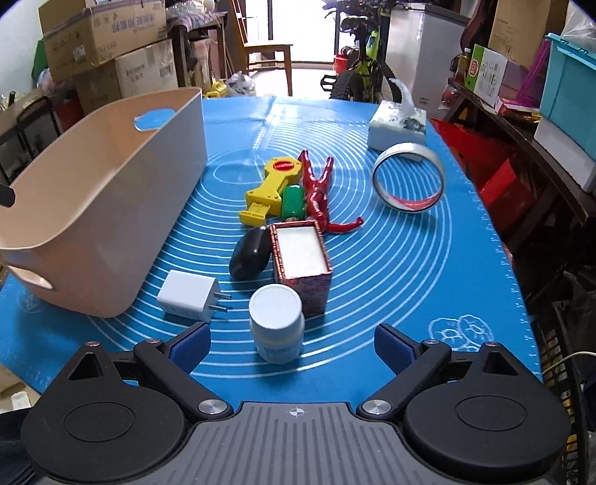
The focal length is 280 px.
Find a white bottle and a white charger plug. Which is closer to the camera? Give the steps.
White bottle: pixel (276, 322), depth: about 15.9 cm
White charger plug: pixel (187, 300), depth: about 21.0 cm
Depths: 15.9 < 21.0
Answer: white bottle
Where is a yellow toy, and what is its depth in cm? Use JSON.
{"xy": [271, 190], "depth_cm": 29.7}
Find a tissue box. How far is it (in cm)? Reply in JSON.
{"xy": [396, 124], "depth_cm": 36.3}
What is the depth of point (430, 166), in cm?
38.4
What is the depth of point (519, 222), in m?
0.67
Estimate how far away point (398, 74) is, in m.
1.33
